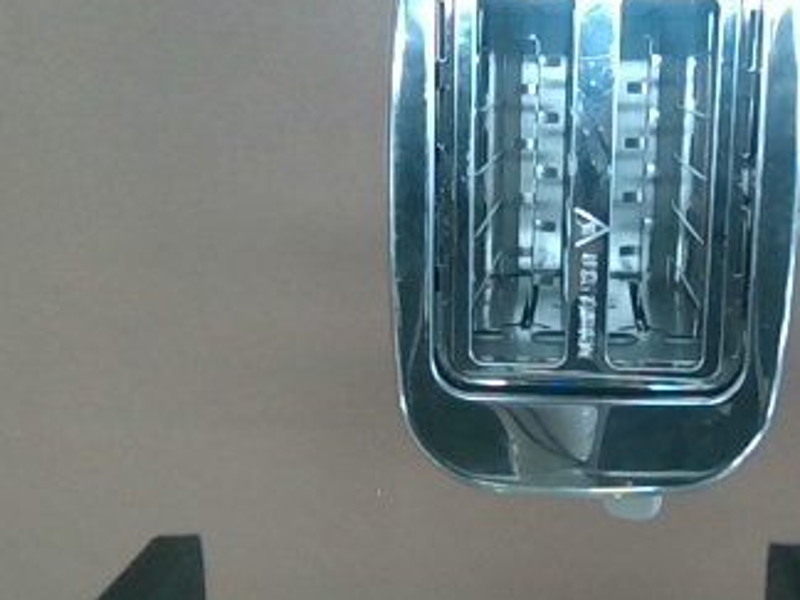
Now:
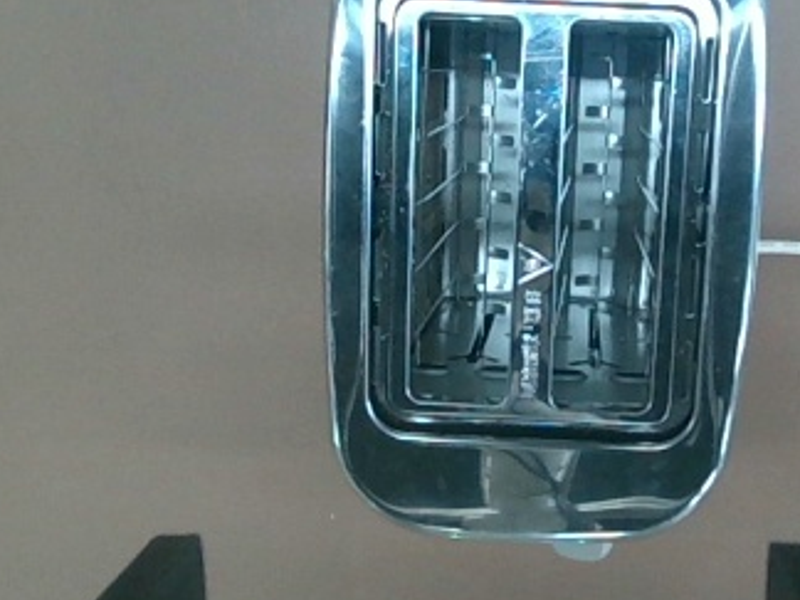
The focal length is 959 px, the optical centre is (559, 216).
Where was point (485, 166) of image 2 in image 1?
[530, 144]
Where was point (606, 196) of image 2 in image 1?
[647, 169]
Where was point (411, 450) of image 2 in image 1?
[473, 409]
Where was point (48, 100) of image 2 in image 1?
[99, 92]
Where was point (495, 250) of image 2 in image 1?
[542, 223]
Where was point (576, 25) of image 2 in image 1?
[626, 0]
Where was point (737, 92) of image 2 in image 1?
[780, 60]
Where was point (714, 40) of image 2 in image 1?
[758, 12]
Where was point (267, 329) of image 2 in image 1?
[314, 311]
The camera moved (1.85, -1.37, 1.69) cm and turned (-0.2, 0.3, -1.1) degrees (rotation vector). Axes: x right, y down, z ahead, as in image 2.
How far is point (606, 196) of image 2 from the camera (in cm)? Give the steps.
Match in image 1: (647, 169)
Lens distortion: small
Without the rotation = (647, 169) rotated by (0.2, -0.3, 1.1) degrees = (643, 167)
Shift in x = 643 - 606 = 37 px
Pixels from centre = 643 - 559 = 84 px
Depth = (focal length · move right - pixels from centre · move ahead) / shift = (959 · 1.85 - 84 · 1.69) / 37 = (1774.15 - 141.96) / 37 = 1632.19 / 37 = 44.1 cm
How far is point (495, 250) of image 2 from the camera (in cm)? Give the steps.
Match in image 1: (542, 223)
Lens distortion: small
Without the rotation = (542, 223) rotated by (0.2, -0.3, 1.1) degrees = (537, 219)
Shift in x = 537 - 495 = 42 px
Pixels from centre = 537 - 559 = -22 px
Depth = (focal length · move right - pixels from centre · move ahead) / shift = (959 · 1.85 - (-22) · 1.69) / 42 = (1774.15 - (-37.18)) / 42 = 1811.33 / 42 = 43.1 cm
